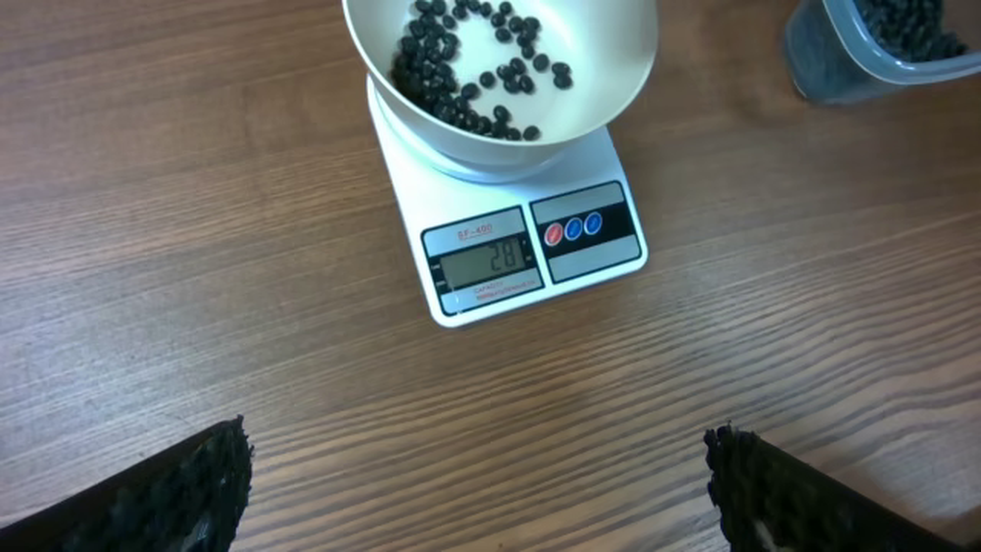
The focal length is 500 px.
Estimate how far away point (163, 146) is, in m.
0.310
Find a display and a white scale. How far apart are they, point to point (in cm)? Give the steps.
Display: pixel (488, 261), depth ≈ 31.3 cm
White scale: pixel (523, 236), depth ≈ 31.9 cm
Offset in the image plane ≈ 2.7 cm
Depth offset = 31.9 − 31.3 = 0.6 cm
Straight-line distance = √(offset in the image plane² + depth offset²) = √(2.7² + 0.6²) = 2.8 cm
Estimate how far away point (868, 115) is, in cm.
41.9
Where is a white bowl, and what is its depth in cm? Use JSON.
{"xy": [598, 36], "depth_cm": 30.9}
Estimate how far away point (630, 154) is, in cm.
36.9
